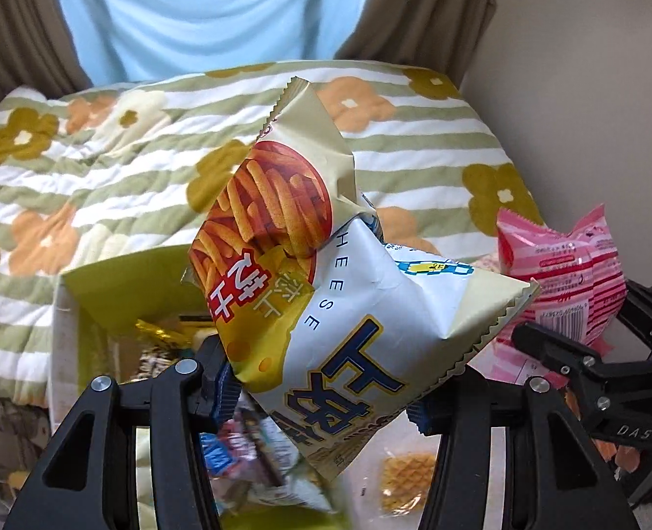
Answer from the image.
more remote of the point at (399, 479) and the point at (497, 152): point at (497, 152)
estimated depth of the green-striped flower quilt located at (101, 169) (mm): 696
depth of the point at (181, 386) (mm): 72
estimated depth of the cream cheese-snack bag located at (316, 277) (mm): 81
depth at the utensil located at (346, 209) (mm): not in the image
